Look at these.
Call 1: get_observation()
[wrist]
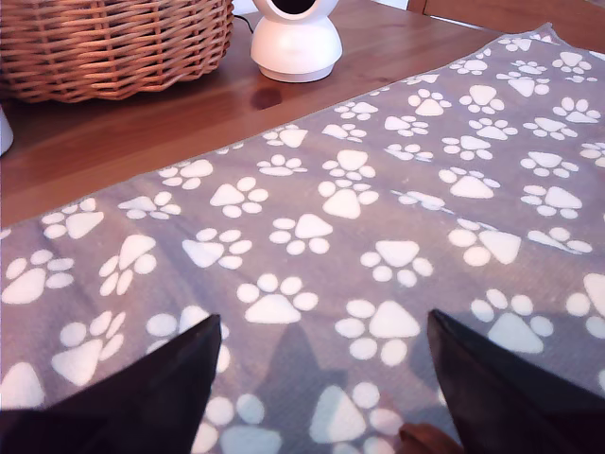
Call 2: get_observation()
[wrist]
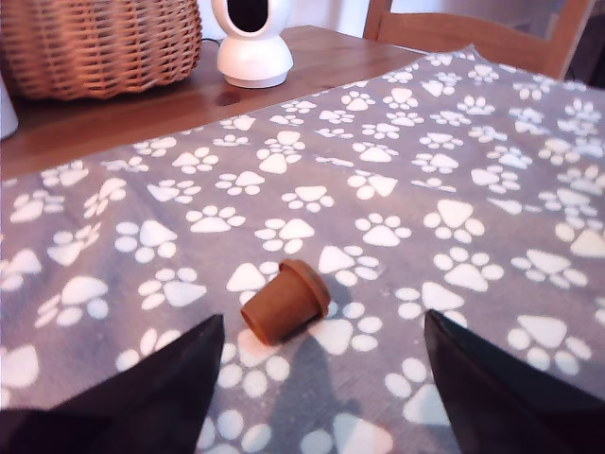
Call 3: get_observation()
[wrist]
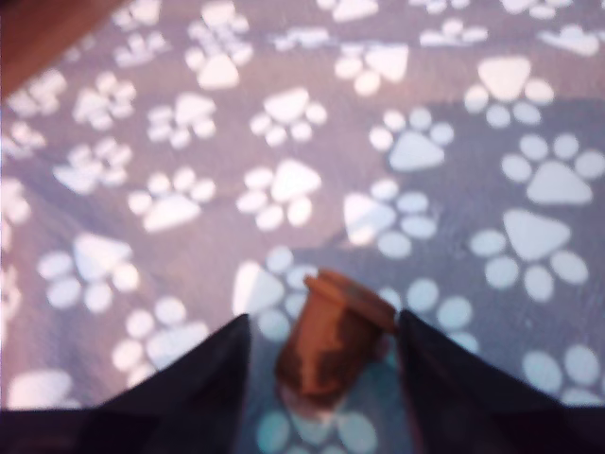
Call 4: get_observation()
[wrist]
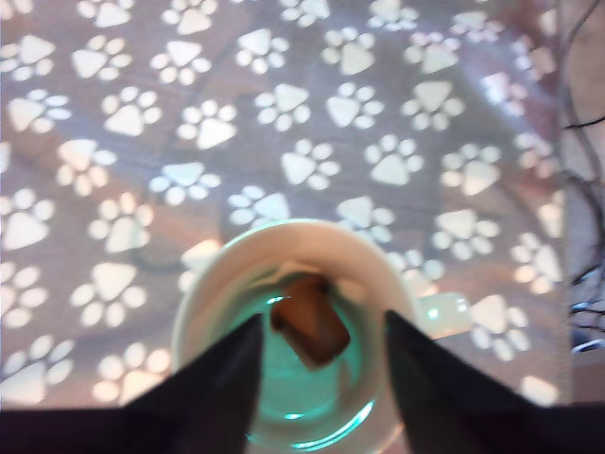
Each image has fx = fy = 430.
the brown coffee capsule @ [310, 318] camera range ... 196 mm.
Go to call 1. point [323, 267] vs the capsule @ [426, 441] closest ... The capsule @ [426, 441].
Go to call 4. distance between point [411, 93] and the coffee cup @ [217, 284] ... 179 mm.
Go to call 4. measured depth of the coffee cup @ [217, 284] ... 159 mm.
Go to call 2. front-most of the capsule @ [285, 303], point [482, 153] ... The capsule @ [285, 303].
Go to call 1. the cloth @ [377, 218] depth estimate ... 228 mm.
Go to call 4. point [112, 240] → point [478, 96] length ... 231 mm.
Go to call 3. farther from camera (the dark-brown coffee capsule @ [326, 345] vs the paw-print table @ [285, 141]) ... The paw-print table.
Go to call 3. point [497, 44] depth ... 187 mm.
